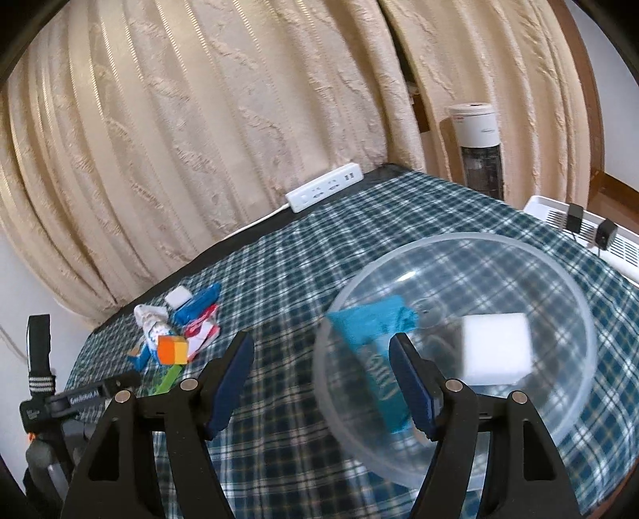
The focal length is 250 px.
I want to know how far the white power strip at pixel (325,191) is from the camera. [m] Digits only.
0.545
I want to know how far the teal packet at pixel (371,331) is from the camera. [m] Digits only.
0.163
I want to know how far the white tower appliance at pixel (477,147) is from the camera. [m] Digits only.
0.437
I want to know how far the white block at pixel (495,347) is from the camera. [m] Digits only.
0.123
